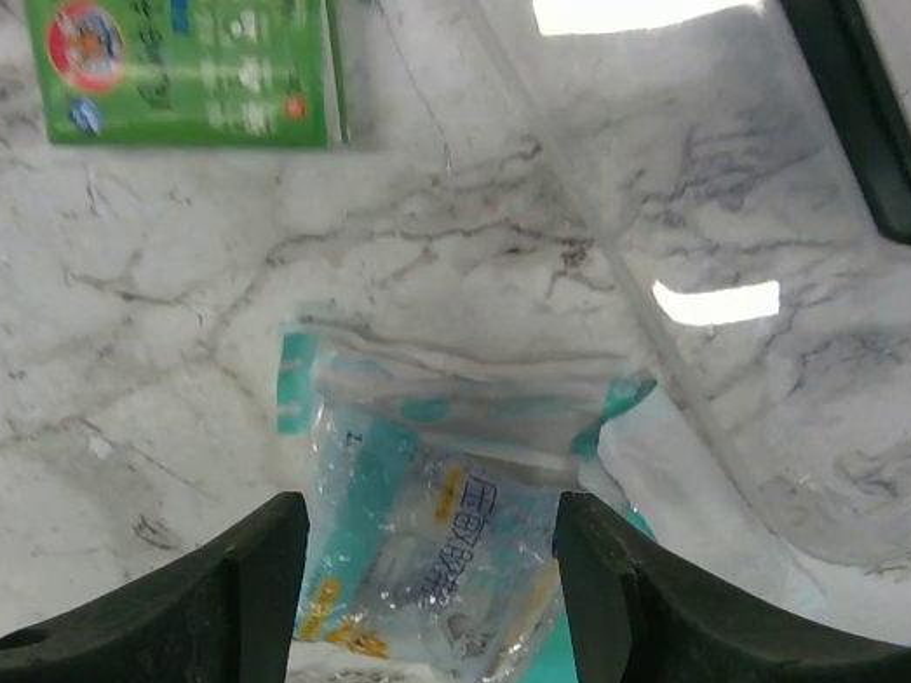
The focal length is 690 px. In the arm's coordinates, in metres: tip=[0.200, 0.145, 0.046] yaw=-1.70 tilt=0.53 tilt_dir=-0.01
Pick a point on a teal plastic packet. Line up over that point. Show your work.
Teal plastic packet: at (425, 540)
Spot straight below the gripper: (441, 460)
Gap right in the picture ≈ -0.003 m
Gap up in the picture ≈ -0.022 m
Picture right, in the arm's axes = (cos(yaw), sin(yaw)) = (cos(-1.70), sin(-1.70)) = (-0.129, -0.992)
Picture up, in the arm's axes = (-sin(yaw), cos(yaw)) = (0.992, -0.129)
Move = gap right × picture right + gap up × picture up = -0.003 × (-0.129, -0.992) + (-0.022) × (0.992, -0.129) = (-0.021, 0.006) m
Target = tip + move = (0.200, 0.145) + (-0.021, 0.006) = (0.179, 0.151) m
Distance to move = √((-0.021)² + 0.006²) = 0.022 m
Lined up already (within 0.02 m)? 0.022 ≥ 0.02, so no
